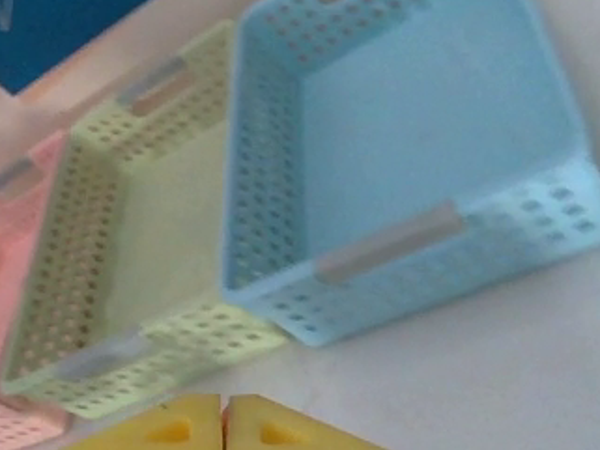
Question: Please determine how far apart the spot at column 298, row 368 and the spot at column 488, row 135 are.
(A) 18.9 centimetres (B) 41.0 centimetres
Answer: (A) 18.9 centimetres

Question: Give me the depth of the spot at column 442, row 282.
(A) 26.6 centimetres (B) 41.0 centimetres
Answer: (B) 41.0 centimetres

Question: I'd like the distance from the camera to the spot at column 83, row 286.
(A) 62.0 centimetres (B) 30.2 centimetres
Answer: (A) 62.0 centimetres

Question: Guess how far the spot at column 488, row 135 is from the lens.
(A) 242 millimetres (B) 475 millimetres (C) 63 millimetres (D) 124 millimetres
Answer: (B) 475 millimetres

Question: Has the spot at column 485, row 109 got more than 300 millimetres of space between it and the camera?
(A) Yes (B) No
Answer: (A) Yes

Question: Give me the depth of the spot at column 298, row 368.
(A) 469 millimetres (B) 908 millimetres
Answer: (A) 469 millimetres

